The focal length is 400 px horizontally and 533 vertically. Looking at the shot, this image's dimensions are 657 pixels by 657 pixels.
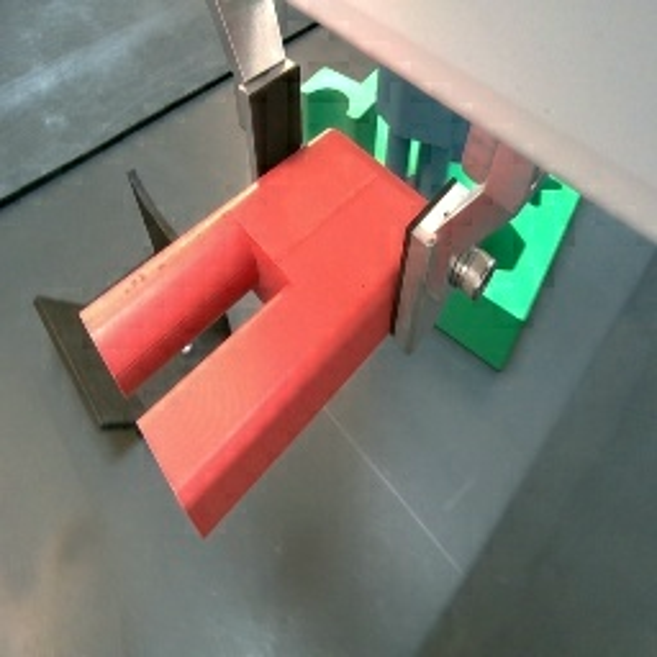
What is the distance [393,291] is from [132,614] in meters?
0.229

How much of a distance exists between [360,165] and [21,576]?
285 millimetres

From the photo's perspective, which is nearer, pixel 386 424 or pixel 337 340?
pixel 337 340

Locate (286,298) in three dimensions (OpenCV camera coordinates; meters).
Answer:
(-0.010, -0.007, 0.119)

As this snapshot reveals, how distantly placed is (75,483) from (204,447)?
0.795 ft

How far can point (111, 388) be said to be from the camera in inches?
11.55

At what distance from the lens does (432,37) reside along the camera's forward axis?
0.240 feet

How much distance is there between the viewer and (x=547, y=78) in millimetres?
61

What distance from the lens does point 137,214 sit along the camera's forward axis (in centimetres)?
41.5

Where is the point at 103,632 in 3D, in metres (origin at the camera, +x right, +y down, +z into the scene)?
(-0.131, 0.137, 0.238)

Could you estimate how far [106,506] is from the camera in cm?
27.4

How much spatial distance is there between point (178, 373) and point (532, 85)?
0.297m

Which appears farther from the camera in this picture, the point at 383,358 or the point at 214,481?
the point at 383,358

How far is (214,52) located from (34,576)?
1.578 ft

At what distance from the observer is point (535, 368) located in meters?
0.317

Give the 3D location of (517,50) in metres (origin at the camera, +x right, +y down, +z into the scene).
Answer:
(0.031, -0.033, 0.062)

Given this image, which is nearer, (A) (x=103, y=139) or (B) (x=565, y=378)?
(B) (x=565, y=378)

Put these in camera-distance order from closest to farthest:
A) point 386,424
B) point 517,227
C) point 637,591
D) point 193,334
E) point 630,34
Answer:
point 630,34, point 193,334, point 637,591, point 386,424, point 517,227

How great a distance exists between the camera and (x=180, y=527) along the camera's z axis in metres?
0.266

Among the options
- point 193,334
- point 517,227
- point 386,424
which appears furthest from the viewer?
point 517,227

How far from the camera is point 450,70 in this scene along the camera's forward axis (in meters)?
0.073

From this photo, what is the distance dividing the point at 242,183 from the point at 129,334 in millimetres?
339

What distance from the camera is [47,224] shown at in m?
0.411
